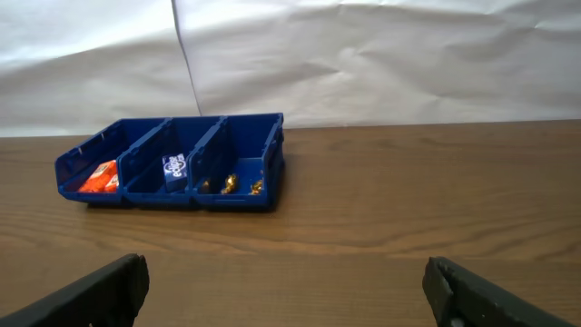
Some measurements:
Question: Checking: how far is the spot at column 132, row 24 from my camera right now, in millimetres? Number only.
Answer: 546

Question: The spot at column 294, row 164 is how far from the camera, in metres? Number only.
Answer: 0.493

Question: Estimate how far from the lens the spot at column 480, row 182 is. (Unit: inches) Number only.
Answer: 16.0

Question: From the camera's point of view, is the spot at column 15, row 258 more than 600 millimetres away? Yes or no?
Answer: no

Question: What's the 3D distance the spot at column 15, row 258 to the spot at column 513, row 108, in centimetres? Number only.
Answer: 80.6

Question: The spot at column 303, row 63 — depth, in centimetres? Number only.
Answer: 53.9

